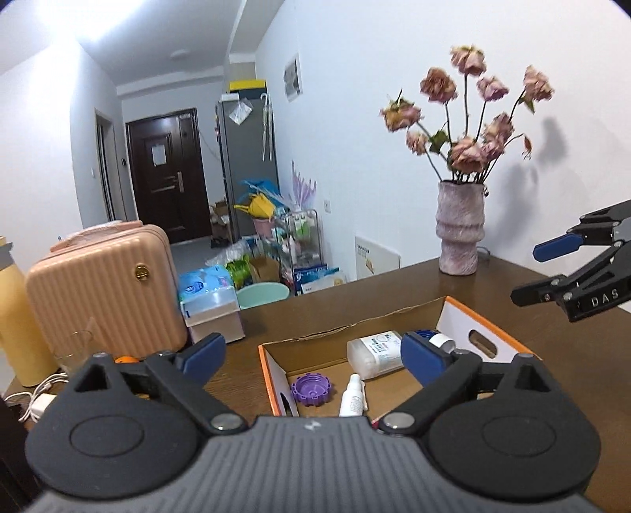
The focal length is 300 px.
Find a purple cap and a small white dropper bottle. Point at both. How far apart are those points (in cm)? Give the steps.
Purple cap: at (312, 391), depth ≈ 37.5 cm
Small white dropper bottle: at (353, 397), depth ≈ 34.6 cm
Gap across the image ≈ 5.3 cm
Depth gap = 37.5 − 34.6 = 2.9 cm
Distance = √(gap across the image² + depth gap²) = √(5.3² + 2.9²) = 6.0 cm
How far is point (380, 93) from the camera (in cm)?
115.6
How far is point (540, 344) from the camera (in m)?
0.40
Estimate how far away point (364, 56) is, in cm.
116.5
